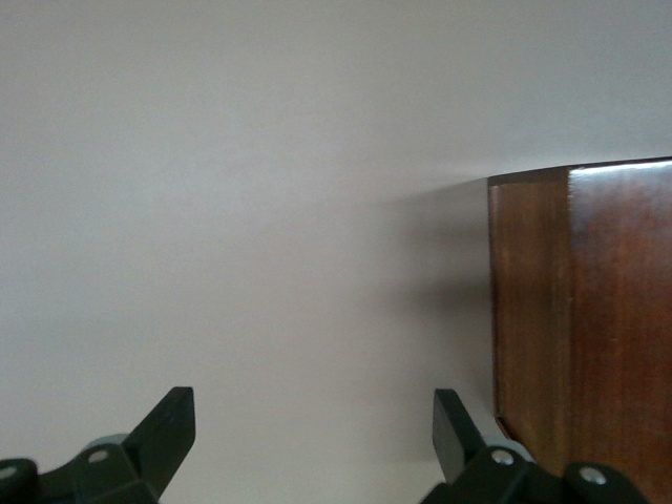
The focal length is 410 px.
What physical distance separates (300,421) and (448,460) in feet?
1.672

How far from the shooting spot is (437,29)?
0.518 meters

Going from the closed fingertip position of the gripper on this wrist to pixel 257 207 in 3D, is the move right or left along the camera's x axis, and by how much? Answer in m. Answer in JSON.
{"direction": "left", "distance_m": 0.102}

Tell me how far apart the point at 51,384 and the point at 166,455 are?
62.8cm

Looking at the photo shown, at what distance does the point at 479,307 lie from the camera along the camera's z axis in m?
0.566

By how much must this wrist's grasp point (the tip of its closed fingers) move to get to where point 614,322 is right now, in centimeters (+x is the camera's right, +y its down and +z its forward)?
(24.9, -0.5, 18.5)

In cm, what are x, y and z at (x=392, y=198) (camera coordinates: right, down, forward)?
(7.1, -7.8, 55.1)

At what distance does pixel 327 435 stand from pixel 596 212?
46.6cm

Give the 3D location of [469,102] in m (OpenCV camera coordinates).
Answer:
(0.170, -0.201, 0.528)

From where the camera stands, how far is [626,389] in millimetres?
357

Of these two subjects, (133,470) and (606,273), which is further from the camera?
(606,273)

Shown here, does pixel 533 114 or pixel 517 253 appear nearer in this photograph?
pixel 517 253

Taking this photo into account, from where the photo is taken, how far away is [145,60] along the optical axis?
53.9 centimetres

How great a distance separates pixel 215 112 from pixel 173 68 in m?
0.080

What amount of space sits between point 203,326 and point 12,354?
0.979ft

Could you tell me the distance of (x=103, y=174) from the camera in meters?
0.563

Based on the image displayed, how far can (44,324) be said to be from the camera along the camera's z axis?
23.53 inches

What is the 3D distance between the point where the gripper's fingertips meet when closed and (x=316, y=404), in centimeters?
46.1

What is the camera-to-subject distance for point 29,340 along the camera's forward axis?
1.975 ft

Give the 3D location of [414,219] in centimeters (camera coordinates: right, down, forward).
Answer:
(10.2, -5.0, 55.3)

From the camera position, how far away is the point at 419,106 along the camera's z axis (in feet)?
1.747

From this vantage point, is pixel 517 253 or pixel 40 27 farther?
pixel 40 27

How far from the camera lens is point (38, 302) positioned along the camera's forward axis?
59.3 centimetres

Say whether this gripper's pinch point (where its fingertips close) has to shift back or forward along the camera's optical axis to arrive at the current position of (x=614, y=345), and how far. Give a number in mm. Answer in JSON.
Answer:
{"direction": "forward", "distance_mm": 187}

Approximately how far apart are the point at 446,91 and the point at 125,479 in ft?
1.781

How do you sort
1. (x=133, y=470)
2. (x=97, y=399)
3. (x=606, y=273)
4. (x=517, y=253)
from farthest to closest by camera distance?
(x=97, y=399) → (x=517, y=253) → (x=606, y=273) → (x=133, y=470)

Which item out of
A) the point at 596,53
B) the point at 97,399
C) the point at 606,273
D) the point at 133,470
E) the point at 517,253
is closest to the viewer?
the point at 133,470
